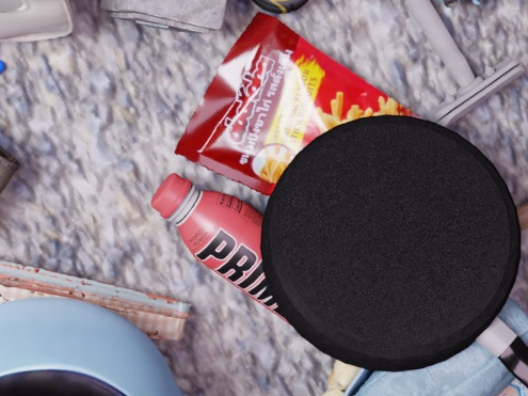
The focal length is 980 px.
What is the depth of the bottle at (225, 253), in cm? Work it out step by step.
Endpoints: (169, 175), (280, 317)
Physical size: about 15.1 cm
Size in the image = sqrt((280 - 169)^2 + (317 - 175)^2) = 180 px
Depth = focal length * physical size / size in the image = 980 * 15.1 / 180 = 82.2 cm
